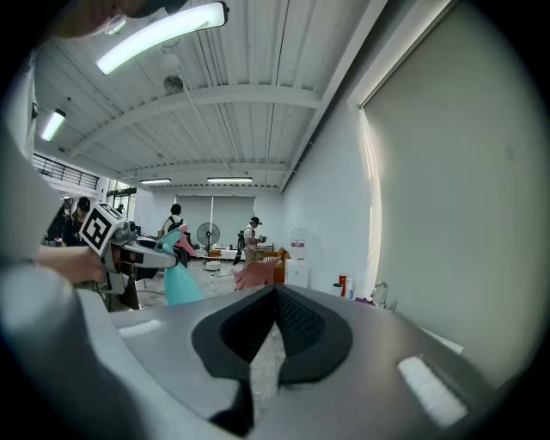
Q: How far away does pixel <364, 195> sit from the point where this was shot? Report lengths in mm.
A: That's 897 mm.
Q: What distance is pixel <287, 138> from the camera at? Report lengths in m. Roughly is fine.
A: That's 2.14 m.
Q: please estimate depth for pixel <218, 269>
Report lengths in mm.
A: The depth is 3603 mm.
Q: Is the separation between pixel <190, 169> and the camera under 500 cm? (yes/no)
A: yes
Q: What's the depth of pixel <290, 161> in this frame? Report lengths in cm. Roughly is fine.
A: Depth: 300 cm.
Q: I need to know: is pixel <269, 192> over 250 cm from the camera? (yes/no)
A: yes
